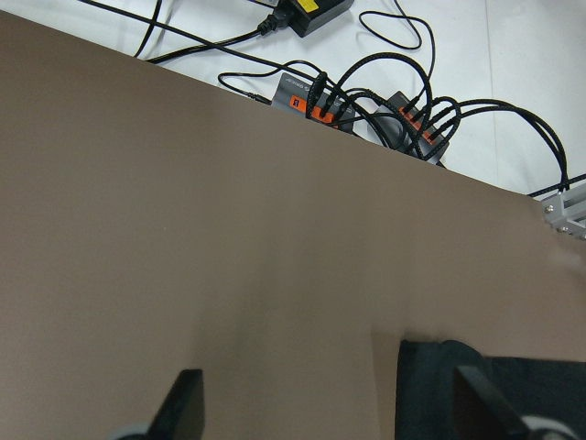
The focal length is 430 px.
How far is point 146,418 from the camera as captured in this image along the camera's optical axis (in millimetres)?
255

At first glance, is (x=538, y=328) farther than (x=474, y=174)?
No

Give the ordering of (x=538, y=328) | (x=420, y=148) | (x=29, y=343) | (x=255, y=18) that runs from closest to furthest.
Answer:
(x=29, y=343) < (x=538, y=328) < (x=420, y=148) < (x=255, y=18)

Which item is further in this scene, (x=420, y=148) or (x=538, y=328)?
(x=420, y=148)

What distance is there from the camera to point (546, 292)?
1.361 ft

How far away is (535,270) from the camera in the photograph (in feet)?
1.383

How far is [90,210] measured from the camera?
0.966 feet

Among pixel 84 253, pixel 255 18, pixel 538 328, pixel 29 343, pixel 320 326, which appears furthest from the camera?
pixel 255 18

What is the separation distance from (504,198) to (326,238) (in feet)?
0.704

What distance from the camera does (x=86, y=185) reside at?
300 mm

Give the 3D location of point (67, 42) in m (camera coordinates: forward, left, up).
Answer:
(0.334, 0.178, 0.141)

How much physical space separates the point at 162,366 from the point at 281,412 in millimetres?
84

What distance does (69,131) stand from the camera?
0.310 m

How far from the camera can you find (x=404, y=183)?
0.406 m

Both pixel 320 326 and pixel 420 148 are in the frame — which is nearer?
pixel 320 326

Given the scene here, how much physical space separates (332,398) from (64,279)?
0.646 ft

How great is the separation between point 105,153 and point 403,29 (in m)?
0.472

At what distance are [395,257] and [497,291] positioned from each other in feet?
0.359

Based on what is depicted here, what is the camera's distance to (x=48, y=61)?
32.3 centimetres

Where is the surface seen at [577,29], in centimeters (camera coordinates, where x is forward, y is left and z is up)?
(81.3, -54.6, 36.9)

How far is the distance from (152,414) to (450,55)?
605mm

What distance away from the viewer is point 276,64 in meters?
0.453

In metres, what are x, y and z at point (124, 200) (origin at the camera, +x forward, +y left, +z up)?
(0.306, 0.121, 0.016)
